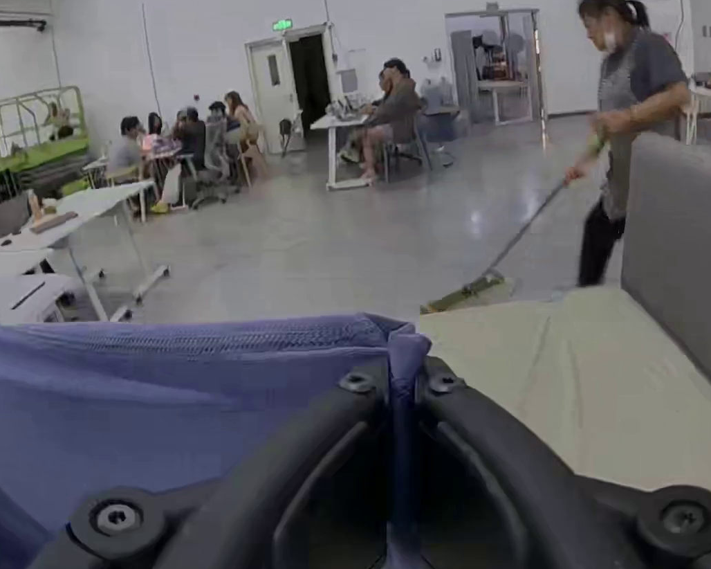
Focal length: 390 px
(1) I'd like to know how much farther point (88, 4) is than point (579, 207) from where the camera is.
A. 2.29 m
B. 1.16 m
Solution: A.
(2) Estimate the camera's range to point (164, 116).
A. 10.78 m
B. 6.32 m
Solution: B.
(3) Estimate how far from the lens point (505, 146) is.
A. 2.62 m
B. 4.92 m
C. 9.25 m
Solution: B.
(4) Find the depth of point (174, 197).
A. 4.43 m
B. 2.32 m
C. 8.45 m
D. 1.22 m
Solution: A.
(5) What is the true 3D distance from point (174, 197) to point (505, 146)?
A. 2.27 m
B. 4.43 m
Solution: B.
